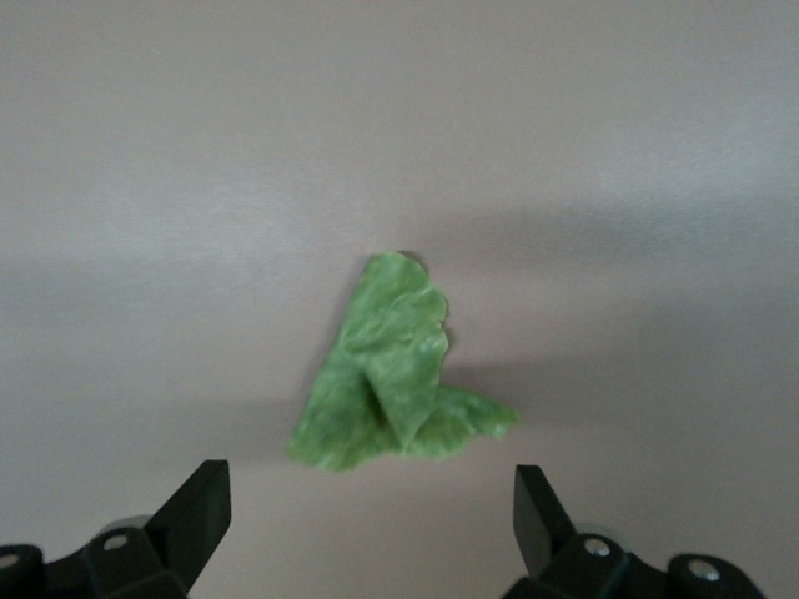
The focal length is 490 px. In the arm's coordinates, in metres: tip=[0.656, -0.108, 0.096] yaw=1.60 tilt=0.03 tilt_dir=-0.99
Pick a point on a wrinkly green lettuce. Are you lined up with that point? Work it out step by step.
Wrinkly green lettuce: pixel (390, 374)
Where the gripper would land: (386, 416)
Offset right in the image ≈ 0.002 m
Offset up in the image ≈ 0.021 m
Image right, in the arm's axes = (cos(yaw), sin(yaw)) = (cos(1.60), sin(1.60)) = (-0.029, 1.000)
Image up, in the arm's axes = (-sin(yaw), cos(yaw)) = (-1.000, -0.029)
Move = offset right * image right + offset up * image up = 0.002 * (-0.029, 1.000) + 0.021 * (-1.000, -0.029) = (-0.021, 0.001) m
Goal = tip + move = (0.656, -0.108) + (-0.021, 0.001) = (0.635, -0.107) m
Distance to move = sqrt((-0.021)^2 + 0.001^2) = 0.021 m
Lined up (within 0.02 m)? 0.021 >= 0.02, so no
